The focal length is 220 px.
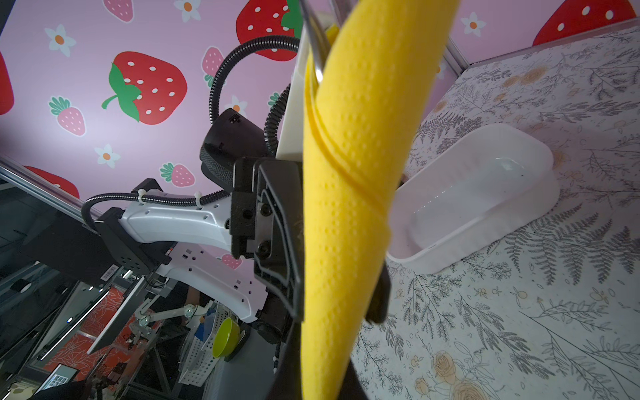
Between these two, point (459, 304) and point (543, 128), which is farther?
point (543, 128)

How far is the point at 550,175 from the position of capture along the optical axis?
0.260 metres

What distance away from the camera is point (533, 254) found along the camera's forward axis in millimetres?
273

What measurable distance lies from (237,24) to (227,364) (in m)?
0.983

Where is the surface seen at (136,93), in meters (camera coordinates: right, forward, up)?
(-0.480, 0.599, 0.255)

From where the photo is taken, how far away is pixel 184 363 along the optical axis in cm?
84.7

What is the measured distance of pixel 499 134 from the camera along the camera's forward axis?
34.9 centimetres

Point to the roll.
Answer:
(349, 180)

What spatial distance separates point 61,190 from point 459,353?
0.989 metres

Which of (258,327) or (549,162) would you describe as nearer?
(549,162)

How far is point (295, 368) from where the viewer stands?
6.3cm

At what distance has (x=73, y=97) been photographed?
58.0 centimetres

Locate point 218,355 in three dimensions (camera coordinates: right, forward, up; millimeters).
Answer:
(-314, 719, -482)

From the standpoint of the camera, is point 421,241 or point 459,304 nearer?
point 459,304

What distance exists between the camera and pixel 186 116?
63.3 centimetres

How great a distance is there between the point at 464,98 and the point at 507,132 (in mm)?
293

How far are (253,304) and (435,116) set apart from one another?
2.109 ft

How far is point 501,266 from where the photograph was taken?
0.959 feet

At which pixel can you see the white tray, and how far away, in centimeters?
[467, 238], 30.4 centimeters
